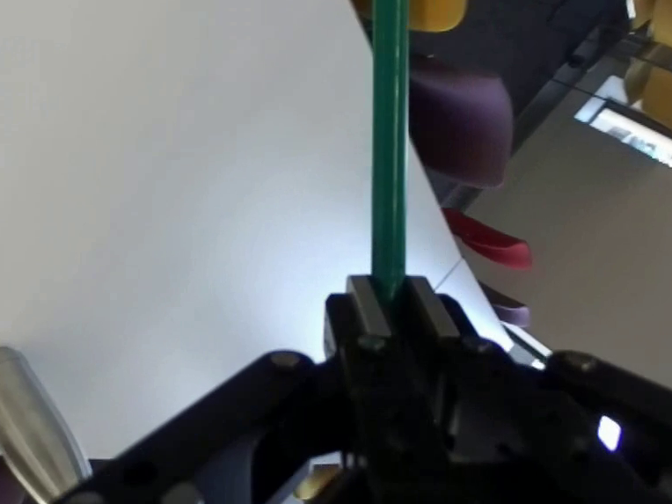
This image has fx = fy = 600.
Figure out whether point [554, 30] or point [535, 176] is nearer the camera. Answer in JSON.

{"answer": "point [554, 30]"}

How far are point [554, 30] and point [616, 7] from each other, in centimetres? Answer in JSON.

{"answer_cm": 64}

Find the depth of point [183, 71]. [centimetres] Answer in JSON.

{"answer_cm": 62}

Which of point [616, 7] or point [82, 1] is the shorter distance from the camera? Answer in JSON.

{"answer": "point [82, 1]"}

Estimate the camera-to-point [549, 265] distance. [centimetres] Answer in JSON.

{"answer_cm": 343}

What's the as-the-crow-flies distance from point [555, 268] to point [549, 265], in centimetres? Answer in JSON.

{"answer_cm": 4}

